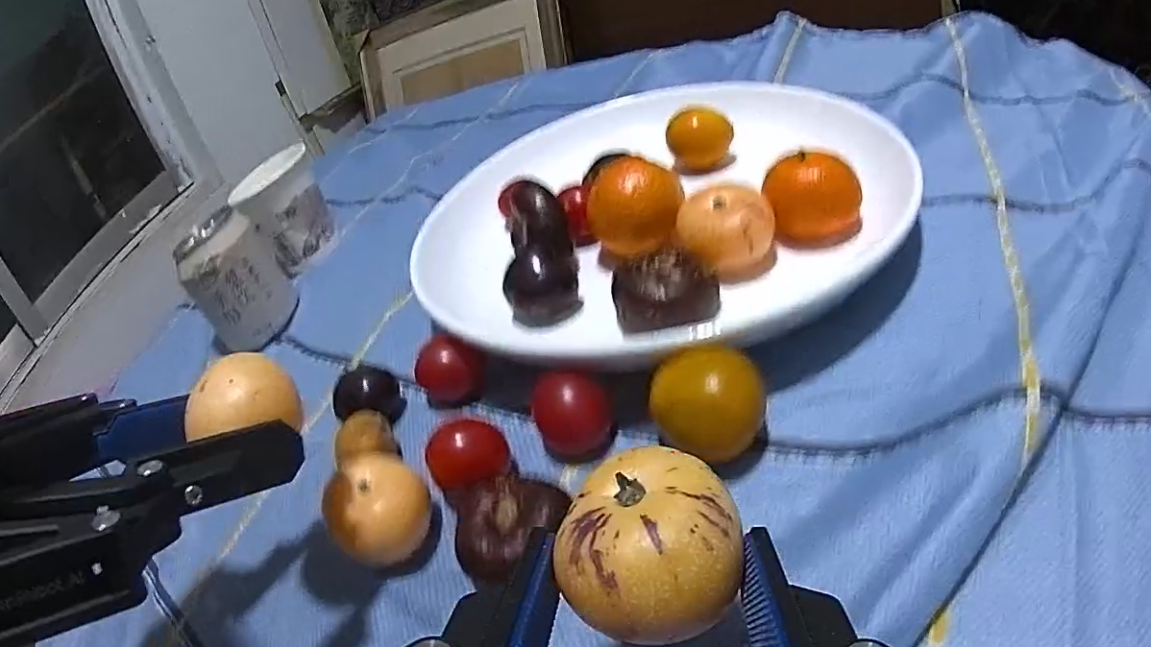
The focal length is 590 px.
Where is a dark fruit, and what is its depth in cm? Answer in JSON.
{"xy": [504, 524], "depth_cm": 17.6}
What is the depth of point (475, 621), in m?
0.087
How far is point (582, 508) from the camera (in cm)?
11.5
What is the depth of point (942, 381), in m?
0.193
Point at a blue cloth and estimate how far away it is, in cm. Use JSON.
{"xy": [1079, 413], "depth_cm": 17.0}
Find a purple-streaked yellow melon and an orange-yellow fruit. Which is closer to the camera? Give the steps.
Purple-streaked yellow melon: pixel (648, 545), depth: about 10.3 cm
Orange-yellow fruit: pixel (704, 402), depth: about 17.9 cm
Depths: 10.3 < 17.9
Closer to the camera: purple-streaked yellow melon
